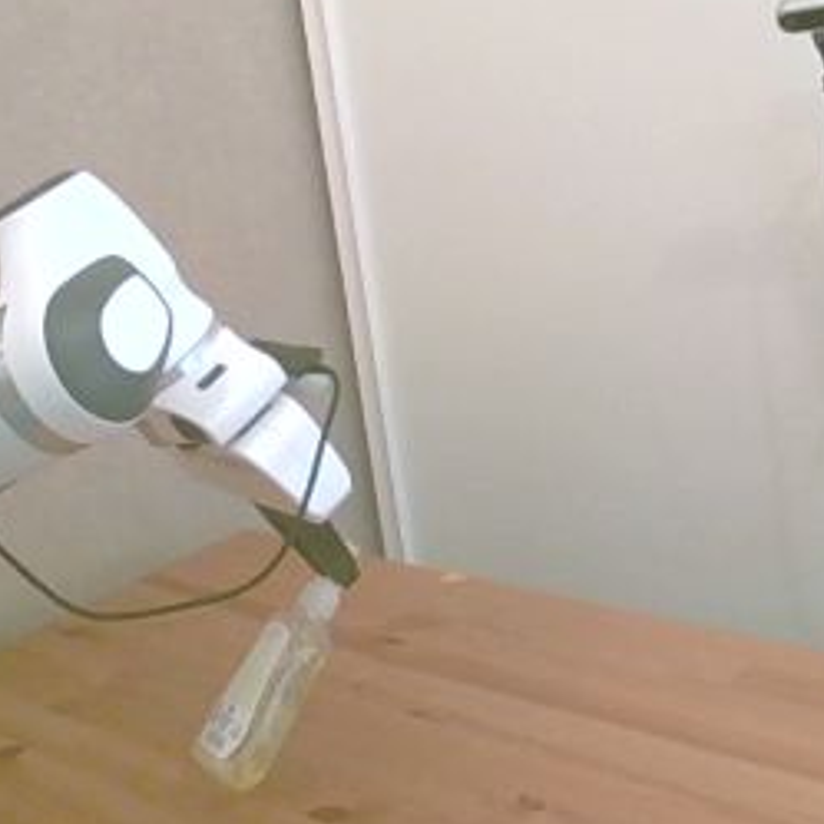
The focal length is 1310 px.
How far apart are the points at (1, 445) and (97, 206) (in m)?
0.154
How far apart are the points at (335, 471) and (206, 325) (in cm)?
12.4
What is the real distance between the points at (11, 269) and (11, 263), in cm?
0.5
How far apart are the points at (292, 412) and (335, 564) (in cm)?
16.1
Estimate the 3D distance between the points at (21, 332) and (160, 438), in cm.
15.1
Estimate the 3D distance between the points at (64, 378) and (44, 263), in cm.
7.9
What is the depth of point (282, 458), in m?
0.803
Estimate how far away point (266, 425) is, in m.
0.805
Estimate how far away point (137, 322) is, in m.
0.747
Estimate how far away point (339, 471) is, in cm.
82.2
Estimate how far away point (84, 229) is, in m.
0.769
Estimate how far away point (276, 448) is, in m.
0.802
